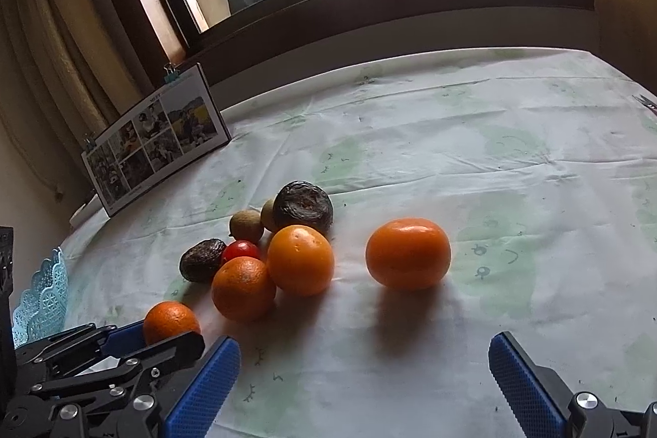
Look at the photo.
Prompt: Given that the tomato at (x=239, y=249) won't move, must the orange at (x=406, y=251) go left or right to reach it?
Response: left

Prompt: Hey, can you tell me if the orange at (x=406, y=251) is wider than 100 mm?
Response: no

